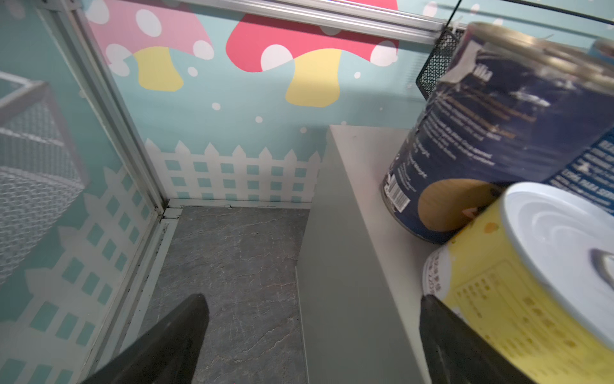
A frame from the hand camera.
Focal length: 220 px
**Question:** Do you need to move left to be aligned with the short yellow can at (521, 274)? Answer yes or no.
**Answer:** No.

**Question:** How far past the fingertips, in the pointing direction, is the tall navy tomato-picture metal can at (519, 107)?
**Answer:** 30 mm.

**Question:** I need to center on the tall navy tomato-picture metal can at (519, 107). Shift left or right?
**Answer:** Right.

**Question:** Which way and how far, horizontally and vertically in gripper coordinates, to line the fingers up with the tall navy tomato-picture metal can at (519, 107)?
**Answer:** Right: 87 mm, then up: 75 mm.

